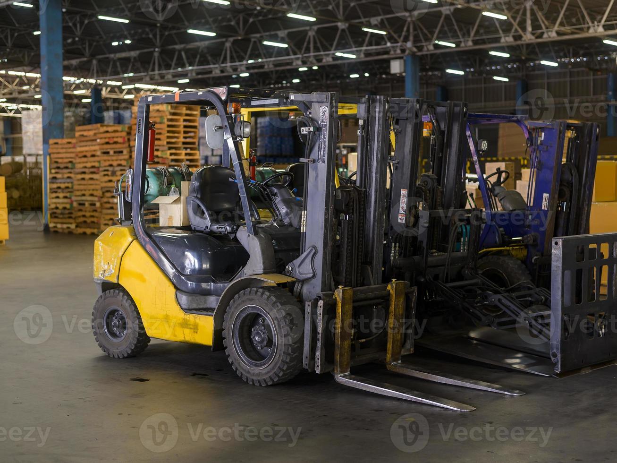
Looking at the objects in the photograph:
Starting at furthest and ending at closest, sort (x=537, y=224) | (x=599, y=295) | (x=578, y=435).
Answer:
1. (x=537, y=224)
2. (x=599, y=295)
3. (x=578, y=435)

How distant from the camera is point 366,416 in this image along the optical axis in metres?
4.55

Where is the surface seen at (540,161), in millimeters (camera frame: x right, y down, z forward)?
(2275, -688, 7446)

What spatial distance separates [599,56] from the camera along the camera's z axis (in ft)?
92.7

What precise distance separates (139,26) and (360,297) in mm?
22114

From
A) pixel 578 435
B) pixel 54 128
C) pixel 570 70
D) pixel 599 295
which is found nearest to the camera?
pixel 578 435

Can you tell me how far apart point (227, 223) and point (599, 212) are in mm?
5555

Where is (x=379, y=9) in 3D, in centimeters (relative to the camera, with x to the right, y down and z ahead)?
(210, -657, 2251)

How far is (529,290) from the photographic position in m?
6.53

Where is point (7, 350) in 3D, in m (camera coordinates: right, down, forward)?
(-2.56, 1.01, 6.51)

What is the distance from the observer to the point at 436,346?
608 cm

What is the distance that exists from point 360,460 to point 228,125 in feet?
8.10

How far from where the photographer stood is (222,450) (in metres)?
3.97

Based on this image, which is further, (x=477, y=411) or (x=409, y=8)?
(x=409, y=8)

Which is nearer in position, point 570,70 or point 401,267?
point 401,267

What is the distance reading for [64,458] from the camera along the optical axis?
3.87m

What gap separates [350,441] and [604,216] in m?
6.39

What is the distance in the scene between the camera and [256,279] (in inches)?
205

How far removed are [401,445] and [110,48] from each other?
27.1m

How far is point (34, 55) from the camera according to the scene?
29.8 metres

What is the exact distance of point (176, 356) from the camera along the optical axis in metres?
6.25

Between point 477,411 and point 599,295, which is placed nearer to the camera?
point 477,411

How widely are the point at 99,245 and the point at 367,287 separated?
7.94 ft
